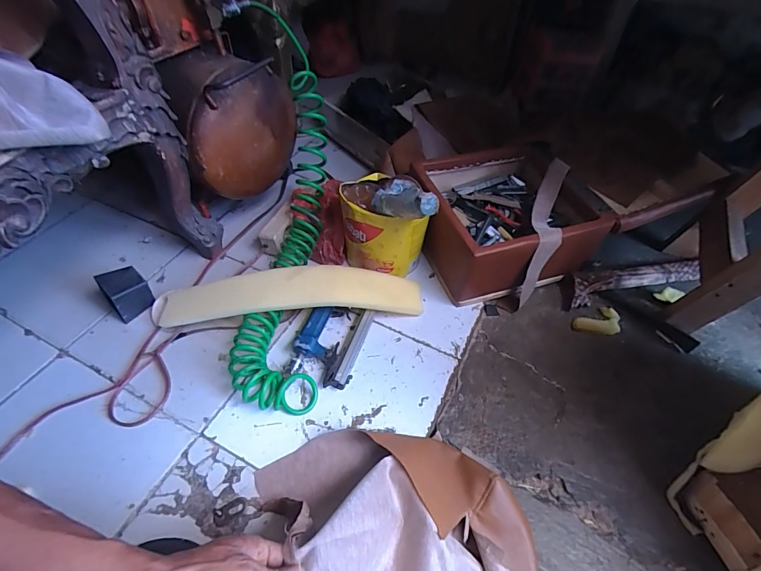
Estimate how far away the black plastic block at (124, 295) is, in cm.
70.8
